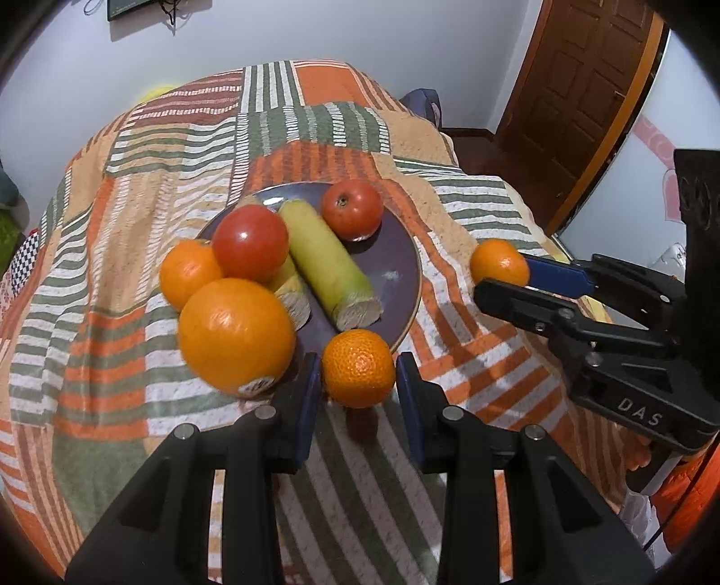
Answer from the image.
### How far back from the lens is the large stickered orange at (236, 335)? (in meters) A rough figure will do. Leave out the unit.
0.12

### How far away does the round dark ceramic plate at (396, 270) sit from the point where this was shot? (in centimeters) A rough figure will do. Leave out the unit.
21

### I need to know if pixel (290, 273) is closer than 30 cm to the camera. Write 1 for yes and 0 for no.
1

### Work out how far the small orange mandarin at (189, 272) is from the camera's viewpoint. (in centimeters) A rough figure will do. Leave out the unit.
15

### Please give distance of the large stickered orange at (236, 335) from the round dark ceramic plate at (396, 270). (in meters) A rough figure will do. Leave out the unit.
0.13

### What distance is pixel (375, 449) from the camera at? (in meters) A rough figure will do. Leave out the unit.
0.15

